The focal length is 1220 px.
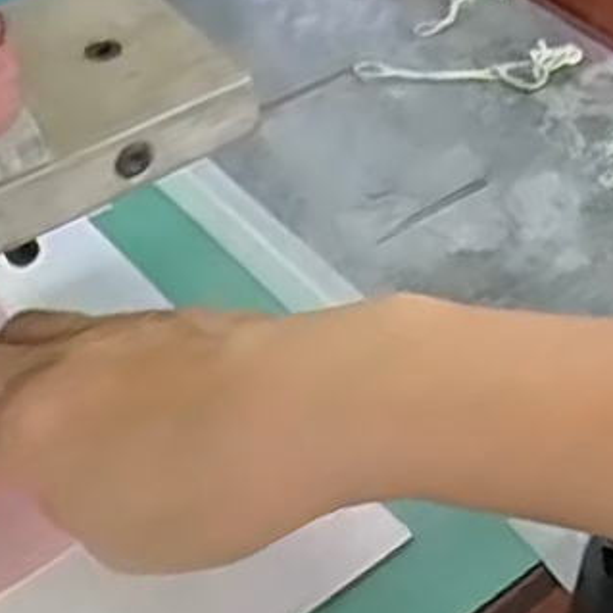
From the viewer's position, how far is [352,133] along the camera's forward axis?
0.488 meters

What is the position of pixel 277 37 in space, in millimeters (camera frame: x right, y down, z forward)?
(-12, -119, 543)

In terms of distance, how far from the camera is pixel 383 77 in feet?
1.680

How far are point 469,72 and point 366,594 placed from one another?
0.818 feet

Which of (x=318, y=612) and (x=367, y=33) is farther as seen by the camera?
(x=367, y=33)

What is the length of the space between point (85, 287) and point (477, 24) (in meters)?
0.214

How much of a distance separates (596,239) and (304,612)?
181 millimetres

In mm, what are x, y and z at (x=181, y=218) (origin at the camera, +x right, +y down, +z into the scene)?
(-46, -33, 461)

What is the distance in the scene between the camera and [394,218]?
1.485 ft

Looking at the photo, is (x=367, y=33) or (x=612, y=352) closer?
(x=612, y=352)

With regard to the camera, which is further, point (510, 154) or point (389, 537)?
point (510, 154)

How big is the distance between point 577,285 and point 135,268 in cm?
15.7

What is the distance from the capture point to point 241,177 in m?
0.479

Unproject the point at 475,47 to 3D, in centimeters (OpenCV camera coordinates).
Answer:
(7.3, -11.2, 52.2)

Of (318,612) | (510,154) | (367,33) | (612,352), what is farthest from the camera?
(367,33)

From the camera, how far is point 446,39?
1.732 feet

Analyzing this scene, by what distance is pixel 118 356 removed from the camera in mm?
313

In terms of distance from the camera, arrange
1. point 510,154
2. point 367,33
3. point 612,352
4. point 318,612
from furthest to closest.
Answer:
1. point 367,33
2. point 510,154
3. point 318,612
4. point 612,352

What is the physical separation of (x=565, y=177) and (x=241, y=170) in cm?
12.7

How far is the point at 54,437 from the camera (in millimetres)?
301

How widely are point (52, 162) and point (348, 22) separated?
0.838ft

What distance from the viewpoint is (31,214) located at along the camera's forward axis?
322 mm

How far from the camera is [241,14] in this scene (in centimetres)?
55.7
